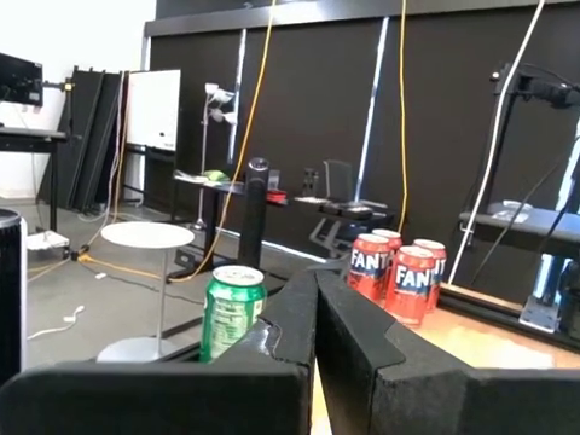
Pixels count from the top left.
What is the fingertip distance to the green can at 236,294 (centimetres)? 29.3 cm
